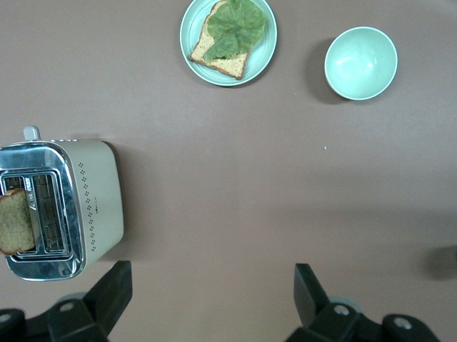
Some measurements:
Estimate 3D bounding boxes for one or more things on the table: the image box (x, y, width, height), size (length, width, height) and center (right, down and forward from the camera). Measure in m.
mint green bowl: [324, 26, 74, 74]; [0.129, 0.129, 0.047]; [0.257, -0.211, 0.550] m

